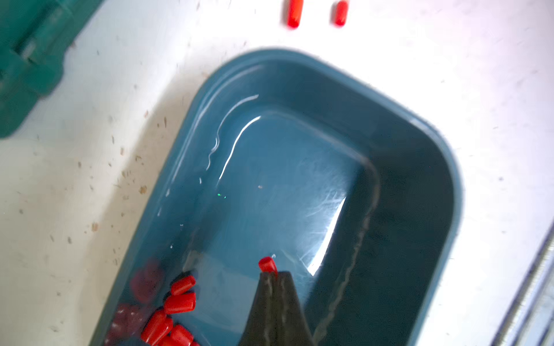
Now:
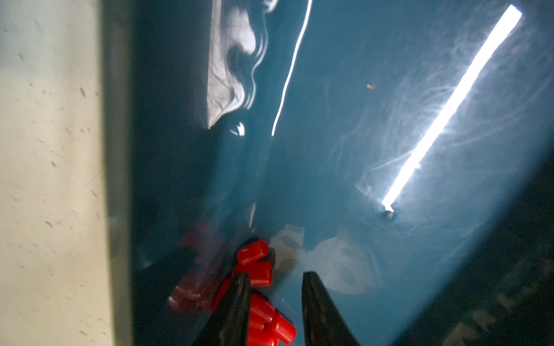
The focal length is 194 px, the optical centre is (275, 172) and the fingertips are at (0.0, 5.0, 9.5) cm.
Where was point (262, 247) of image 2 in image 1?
[191, 280]
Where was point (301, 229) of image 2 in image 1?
[221, 265]
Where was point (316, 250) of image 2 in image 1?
[230, 282]
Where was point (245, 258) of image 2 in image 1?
[177, 289]
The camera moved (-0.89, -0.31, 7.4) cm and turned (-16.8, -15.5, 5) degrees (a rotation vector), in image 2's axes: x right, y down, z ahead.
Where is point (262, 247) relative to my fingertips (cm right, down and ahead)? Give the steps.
In image 1: (191, 280)
Lens distortion: small, but non-square pixels can throw off triangulation
Depth ≈ 10.8 cm
Right of the camera ≈ -0.7 cm
Down from the camera ≈ 3.9 cm
From the fingertips = (right, down, depth) - fingertips = (-0.7, 3.9, 10.8) - (0.0, 5.0, 9.5) = (-0.7, -1.1, 1.3) cm
Between the fingers? no
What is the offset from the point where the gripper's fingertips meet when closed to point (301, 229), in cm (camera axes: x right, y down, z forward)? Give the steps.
In image 1: (221, 265)
Lens distortion: small, but non-square pixels can throw off triangulation
Depth ≈ 10.5 cm
Right of the camera ≈ 1.4 cm
Down from the camera ≈ 2.9 cm
From the fingertips = (right, down, depth) - fingertips = (1.4, 2.9, 10.5) - (0.0, 5.0, 9.5) = (1.4, -2.1, 1.0) cm
Between the fingers? no
